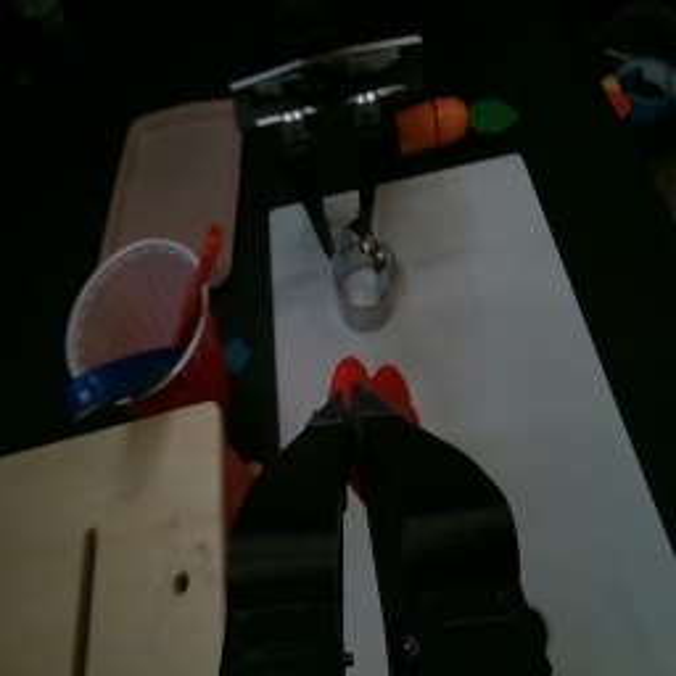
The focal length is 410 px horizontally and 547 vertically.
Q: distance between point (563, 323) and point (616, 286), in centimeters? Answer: 5.5 cm.
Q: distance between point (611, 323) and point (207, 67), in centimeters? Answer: 51.9 cm.
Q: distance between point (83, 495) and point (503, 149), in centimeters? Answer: 42.7 cm.
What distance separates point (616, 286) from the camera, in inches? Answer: 13.8 in.
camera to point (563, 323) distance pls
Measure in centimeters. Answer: 34.5 cm.
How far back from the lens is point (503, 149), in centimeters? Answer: 42.3 cm.
